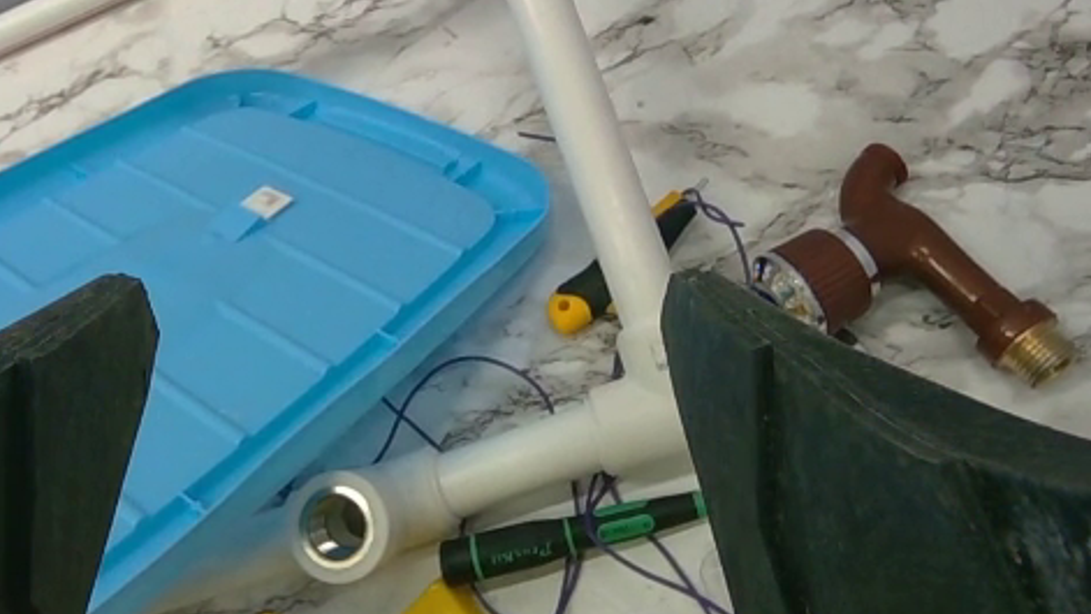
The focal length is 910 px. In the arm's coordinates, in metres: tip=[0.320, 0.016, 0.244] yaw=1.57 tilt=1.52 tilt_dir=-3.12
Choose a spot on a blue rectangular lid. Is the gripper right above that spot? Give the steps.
Blue rectangular lid: pixel (311, 230)
Where the gripper would land: (649, 596)
Error right in the image ≈ -0.118 m
Error up in the image ≈ 0.150 m
Image right, in the arm's axes = (cos(yaw), sin(yaw)) = (cos(1.57), sin(1.57)) = (0.001, 1.000)
Image up, in the arm's axes = (-sin(yaw), cos(yaw)) = (-1.000, 0.001)
Move = error right × image right + error up × image up = -0.118 × (0.001, 1.000) + 0.150 × (-1.000, 0.001) = (-0.150, -0.118) m
Target = tip + move = (0.320, 0.016) + (-0.150, -0.118) = (0.170, -0.102) m
Distance to move = √((-0.150)² + (-0.118)²) = 0.191 m
Lined up (within 0.02 m)? 0.191 ≥ 0.02, so no
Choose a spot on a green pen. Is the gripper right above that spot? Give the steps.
Green pen: pixel (501, 552)
Where the gripper would land: (649, 596)
Error right in the image ≈ -0.049 m
Error up in the image ≈ 0.016 m
Image right, in the arm's axes = (cos(yaw), sin(yaw)) = (cos(1.57), sin(1.57)) = (0.001, 1.000)
Image up, in the arm's axes = (-sin(yaw), cos(yaw)) = (-1.000, 0.001)
Move = error right × image right + error up × image up = -0.049 × (0.001, 1.000) + 0.016 × (-1.000, 0.001) = (-0.016, -0.049) m
Target = tip + move = (0.320, 0.016) + (-0.016, -0.049) = (0.304, -0.033) m
Distance to move = √((-0.016)² + (-0.049)²) = 0.052 m
Lined up (within 0.02 m)? 0.052 ≥ 0.02, so no
